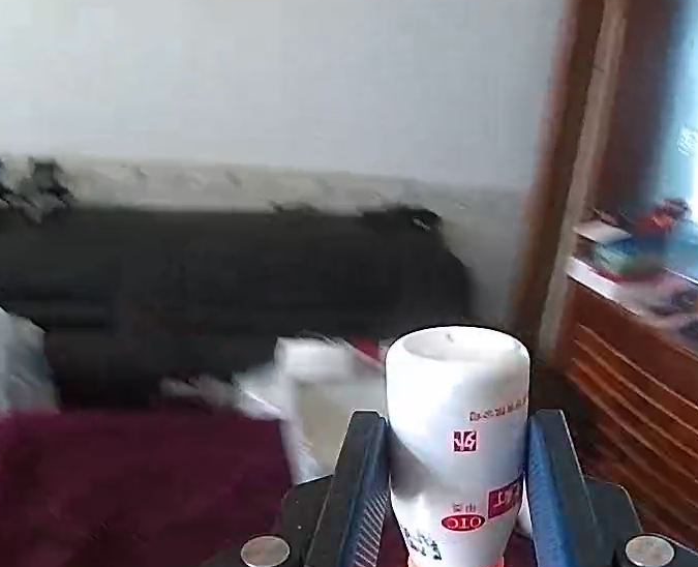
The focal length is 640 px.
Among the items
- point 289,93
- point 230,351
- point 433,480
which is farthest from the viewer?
point 289,93

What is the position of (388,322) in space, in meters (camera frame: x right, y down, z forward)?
(0.115, 0.115, 1.874)

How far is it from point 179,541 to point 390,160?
155.5 centimetres

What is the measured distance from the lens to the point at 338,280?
5.981 feet

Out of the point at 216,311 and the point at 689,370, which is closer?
the point at 689,370

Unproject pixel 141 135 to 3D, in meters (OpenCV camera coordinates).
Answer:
(-0.626, -0.430, 1.780)

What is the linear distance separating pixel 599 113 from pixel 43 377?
173.4cm

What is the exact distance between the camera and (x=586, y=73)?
1872mm

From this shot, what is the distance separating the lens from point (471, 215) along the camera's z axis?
2.166 metres

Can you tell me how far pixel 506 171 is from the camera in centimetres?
215.6

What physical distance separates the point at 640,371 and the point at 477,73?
113.9cm

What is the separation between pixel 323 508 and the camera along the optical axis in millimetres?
92

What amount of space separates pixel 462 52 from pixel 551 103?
34.3 cm

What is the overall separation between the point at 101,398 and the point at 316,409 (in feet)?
3.050

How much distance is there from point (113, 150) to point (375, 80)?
841 millimetres

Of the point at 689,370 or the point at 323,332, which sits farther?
the point at 323,332

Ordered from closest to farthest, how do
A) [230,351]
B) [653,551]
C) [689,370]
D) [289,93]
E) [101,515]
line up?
[653,551]
[101,515]
[689,370]
[230,351]
[289,93]

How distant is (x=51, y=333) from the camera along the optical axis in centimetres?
154.5

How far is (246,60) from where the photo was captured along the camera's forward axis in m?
1.806

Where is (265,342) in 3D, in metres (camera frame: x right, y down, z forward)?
(-0.232, 0.162, 1.732)

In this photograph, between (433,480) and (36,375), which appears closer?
(433,480)

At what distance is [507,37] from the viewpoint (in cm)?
200.8

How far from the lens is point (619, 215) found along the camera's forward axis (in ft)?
5.091
